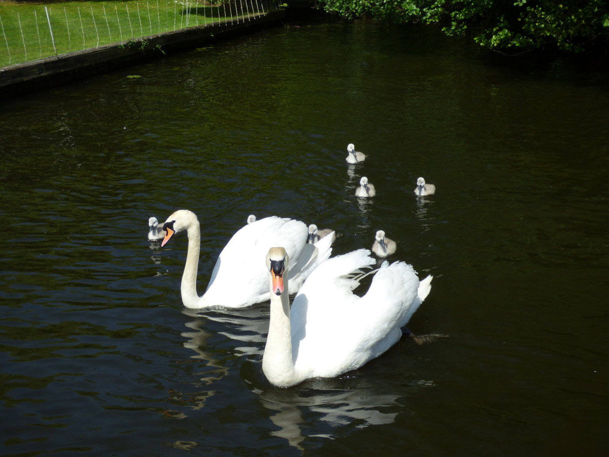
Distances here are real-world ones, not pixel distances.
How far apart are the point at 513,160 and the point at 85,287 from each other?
345 inches

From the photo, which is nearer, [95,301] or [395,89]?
[95,301]

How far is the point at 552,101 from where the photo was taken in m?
16.8

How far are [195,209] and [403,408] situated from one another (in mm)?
5897

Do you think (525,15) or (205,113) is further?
(525,15)

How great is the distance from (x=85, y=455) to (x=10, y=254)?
4.58 metres

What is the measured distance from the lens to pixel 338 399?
232 inches

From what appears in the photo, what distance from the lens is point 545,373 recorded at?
616cm

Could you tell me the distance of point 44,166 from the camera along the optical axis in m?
12.4

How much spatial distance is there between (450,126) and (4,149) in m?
10.4

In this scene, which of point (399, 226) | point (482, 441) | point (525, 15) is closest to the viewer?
point (482, 441)

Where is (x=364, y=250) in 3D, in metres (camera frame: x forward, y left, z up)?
(6.95, -0.69, -0.26)

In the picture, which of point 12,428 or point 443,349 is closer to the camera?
point 12,428

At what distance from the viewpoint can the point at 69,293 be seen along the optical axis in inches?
305

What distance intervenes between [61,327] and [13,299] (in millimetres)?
1048

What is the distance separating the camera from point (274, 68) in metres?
22.2

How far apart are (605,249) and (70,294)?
738 centimetres

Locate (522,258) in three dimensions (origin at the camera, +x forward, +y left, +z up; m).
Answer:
(8.49, -3.05, -0.42)

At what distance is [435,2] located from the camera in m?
21.2

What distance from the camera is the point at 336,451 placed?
5223 millimetres

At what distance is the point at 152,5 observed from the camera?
33.4 m

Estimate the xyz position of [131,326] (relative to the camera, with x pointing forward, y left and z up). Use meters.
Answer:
(7.07, 2.02, -1.14)

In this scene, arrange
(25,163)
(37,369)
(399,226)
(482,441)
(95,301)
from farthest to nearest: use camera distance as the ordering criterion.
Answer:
(25,163), (399,226), (95,301), (37,369), (482,441)
